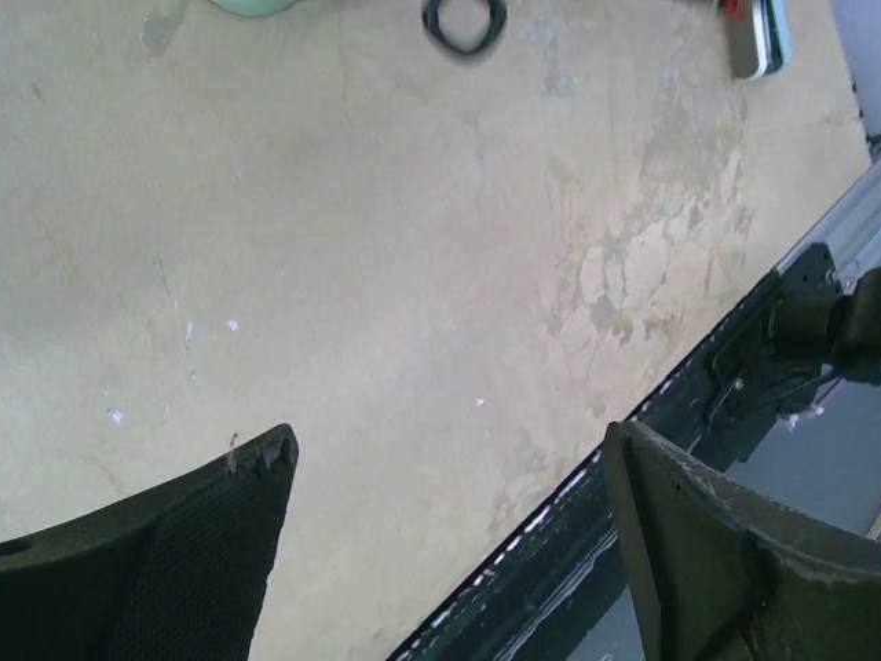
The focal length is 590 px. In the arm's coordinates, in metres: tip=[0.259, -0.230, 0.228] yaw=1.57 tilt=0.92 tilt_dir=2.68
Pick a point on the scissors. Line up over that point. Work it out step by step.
Scissors: at (468, 51)
Where the gripper would land: (285, 366)
Offset right in the image ≈ 0.113 m
Offset up in the image ≈ 0.198 m
Image right, in the arm's axes = (cos(yaw), sin(yaw)) = (cos(1.57), sin(1.57)) = (0.001, 1.000)
Image up, in the arm's axes = (-sin(yaw), cos(yaw)) = (-1.000, 0.001)
Move = offset right * image right + offset up * image up = 0.113 * (0.001, 1.000) + 0.198 * (-1.000, 0.001) = (-0.198, 0.113) m
Target = tip + move = (0.259, -0.230) + (-0.198, 0.113) = (0.061, -0.117) m
Distance to move = sqrt((-0.198)^2 + 0.113^2) = 0.228 m
Lined up already (within 0.02 m)? 0.228 >= 0.02, so no
